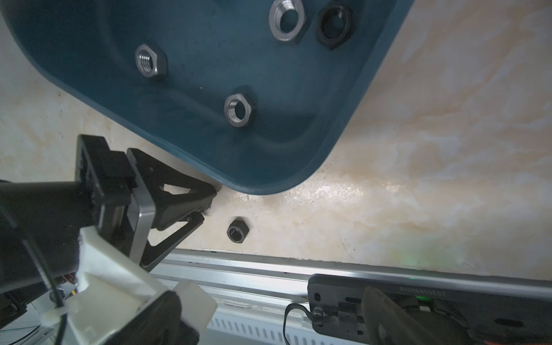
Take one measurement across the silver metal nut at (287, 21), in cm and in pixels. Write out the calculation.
Actual size ≈ 2.6 cm
Edge pixels: (268, 21), (306, 21)
Size in the image = 306 − 268 = 38 px
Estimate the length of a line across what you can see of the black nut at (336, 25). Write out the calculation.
Actual size ≈ 2.1 cm
Edge pixels: (316, 25), (352, 25)
Size in the image = 352 − 316 = 36 px
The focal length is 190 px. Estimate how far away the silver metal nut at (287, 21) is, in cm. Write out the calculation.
Depth = focal length × actual size / size in the image = 190 × 2.6 / 38 = 13.0 cm
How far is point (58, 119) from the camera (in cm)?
25.5
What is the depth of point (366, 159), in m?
0.154
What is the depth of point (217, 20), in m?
0.152
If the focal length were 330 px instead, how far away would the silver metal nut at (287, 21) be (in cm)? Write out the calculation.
Depth = focal length × actual size / size in the image = 330 × 2.6 / 38 = 22.6 cm
